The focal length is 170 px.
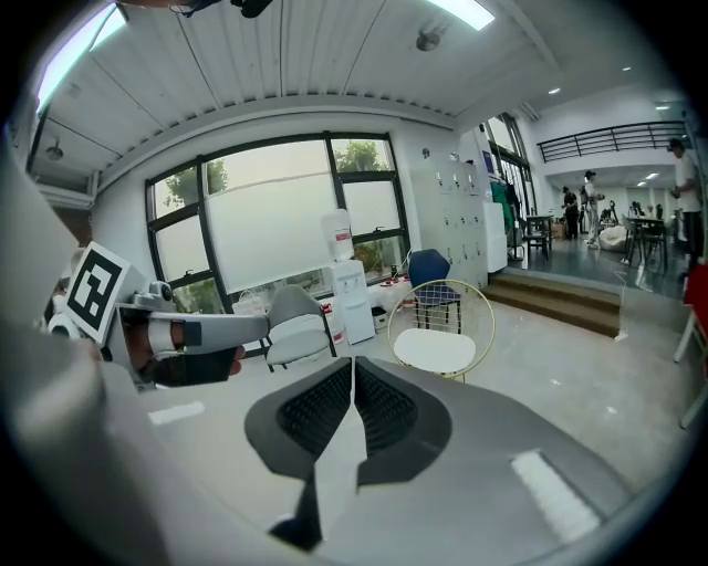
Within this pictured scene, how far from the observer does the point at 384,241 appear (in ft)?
7.59

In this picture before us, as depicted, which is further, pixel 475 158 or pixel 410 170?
pixel 475 158

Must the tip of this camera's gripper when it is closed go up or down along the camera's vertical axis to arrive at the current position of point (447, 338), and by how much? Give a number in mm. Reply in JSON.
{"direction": "down", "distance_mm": 263}

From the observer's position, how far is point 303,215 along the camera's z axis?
6.143 ft

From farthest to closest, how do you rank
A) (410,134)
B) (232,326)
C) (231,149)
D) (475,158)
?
(475,158) > (410,134) > (231,149) > (232,326)

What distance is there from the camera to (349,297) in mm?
1546

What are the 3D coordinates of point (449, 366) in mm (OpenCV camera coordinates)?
(405, 374, 606)

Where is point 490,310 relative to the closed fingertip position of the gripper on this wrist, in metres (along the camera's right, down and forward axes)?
(0.631, 0.091, 0.529)

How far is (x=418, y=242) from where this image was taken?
2127mm

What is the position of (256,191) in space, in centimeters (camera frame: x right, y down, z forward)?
(-115.5, -102.4, 167.4)

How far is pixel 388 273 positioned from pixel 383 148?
6.086 feet

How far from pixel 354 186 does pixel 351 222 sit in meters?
0.49

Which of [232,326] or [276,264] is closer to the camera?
[232,326]

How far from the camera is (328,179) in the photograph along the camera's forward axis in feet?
6.18

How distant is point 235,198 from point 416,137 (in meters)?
2.50

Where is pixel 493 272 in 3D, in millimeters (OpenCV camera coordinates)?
(2049, -90, 2036)

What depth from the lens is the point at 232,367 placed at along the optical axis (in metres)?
0.14

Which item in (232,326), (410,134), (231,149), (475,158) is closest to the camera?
(232,326)

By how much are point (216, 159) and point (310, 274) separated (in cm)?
193.8

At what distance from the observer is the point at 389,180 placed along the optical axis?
211.5 centimetres

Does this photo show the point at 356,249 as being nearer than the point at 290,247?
No

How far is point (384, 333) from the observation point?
1.75 metres

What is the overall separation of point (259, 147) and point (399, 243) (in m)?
2.29

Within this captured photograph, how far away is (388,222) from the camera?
7.316ft

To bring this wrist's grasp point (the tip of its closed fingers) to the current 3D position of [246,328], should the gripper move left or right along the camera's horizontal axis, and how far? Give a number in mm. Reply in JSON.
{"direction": "left", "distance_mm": 89}

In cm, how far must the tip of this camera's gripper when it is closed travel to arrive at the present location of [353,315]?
149.2

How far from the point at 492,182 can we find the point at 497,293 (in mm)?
1847
